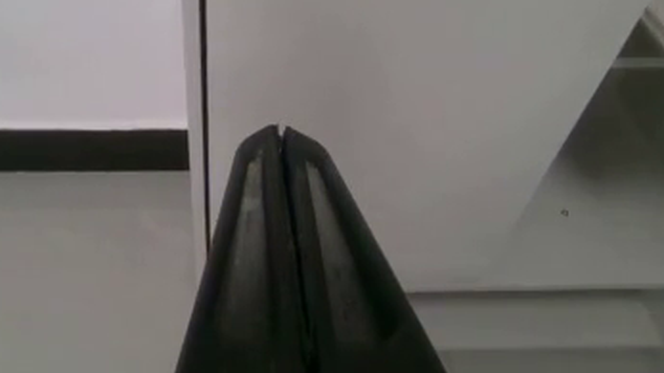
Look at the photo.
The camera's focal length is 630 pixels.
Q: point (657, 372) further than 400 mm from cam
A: Yes
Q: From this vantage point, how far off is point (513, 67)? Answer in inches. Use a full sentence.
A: Point (513, 67) has a depth from the camera of 16.6 in.
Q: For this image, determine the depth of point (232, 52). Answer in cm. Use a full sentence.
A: The distance between the lens and point (232, 52) is 37.3 cm.
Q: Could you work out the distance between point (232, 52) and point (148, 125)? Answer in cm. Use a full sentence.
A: In the real scene, point (232, 52) and point (148, 125) are separated by 44.7 cm, point to point.
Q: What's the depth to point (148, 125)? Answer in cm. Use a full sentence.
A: From the lens, point (148, 125) is about 78.3 cm away.
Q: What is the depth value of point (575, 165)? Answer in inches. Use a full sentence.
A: Looking through the camera, point (575, 165) is about 29.5 in away.
